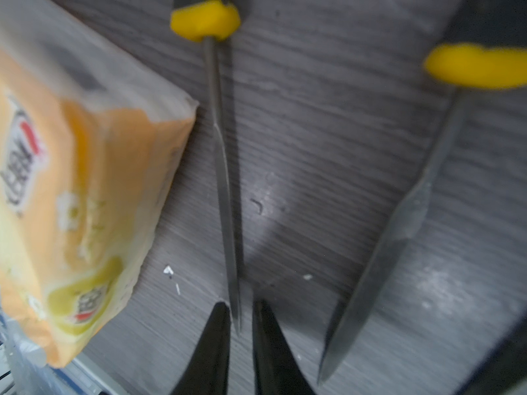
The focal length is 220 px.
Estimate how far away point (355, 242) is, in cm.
6.5
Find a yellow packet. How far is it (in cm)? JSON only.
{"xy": [52, 135], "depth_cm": 4.5}
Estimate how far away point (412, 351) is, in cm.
7.1
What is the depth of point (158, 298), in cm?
11.7
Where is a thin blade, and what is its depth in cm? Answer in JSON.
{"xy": [210, 58], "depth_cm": 6.0}
